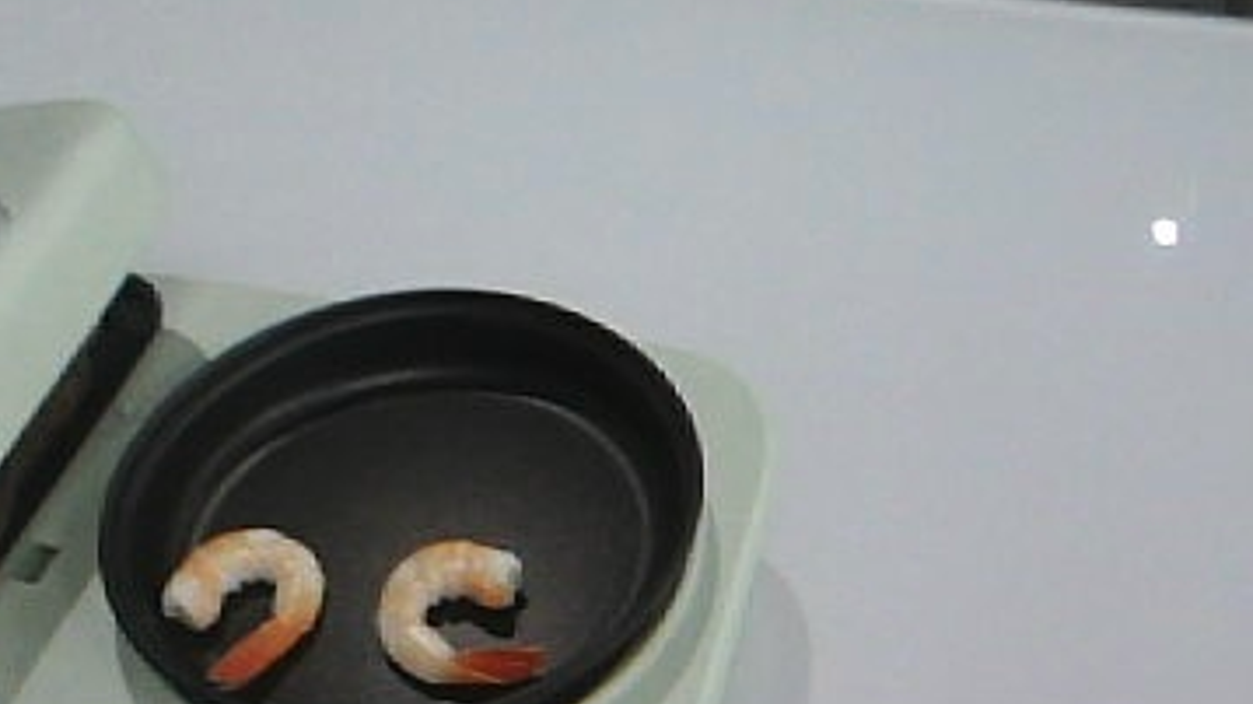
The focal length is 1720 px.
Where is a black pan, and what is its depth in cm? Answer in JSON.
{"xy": [383, 425], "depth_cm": 52.5}
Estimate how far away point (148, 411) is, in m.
0.525
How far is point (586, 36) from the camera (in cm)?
77.7
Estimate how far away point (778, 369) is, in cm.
62.3
